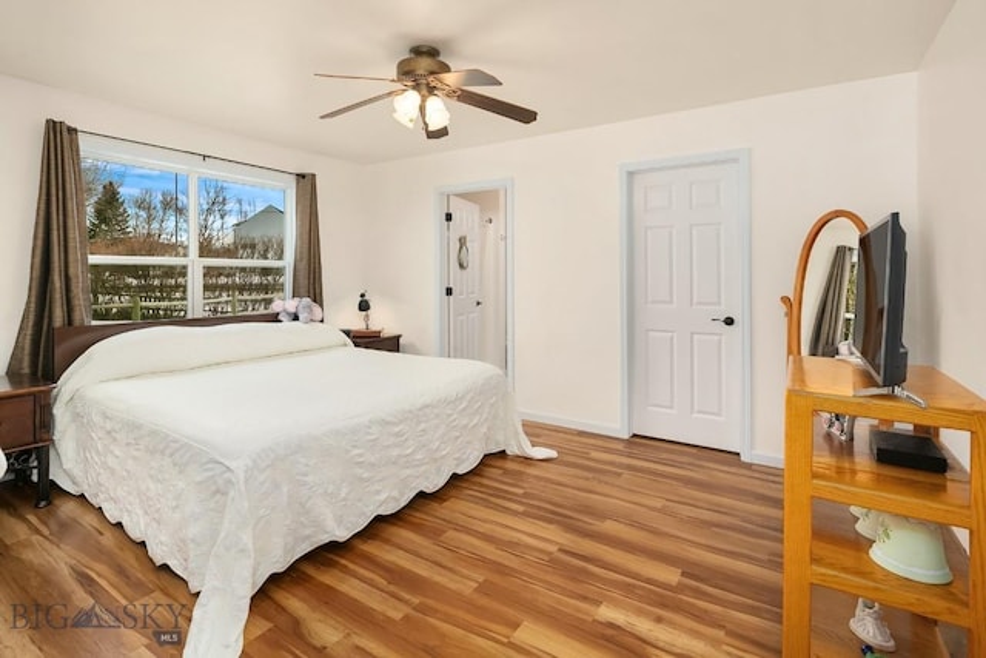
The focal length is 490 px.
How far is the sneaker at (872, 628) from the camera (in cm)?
147.4
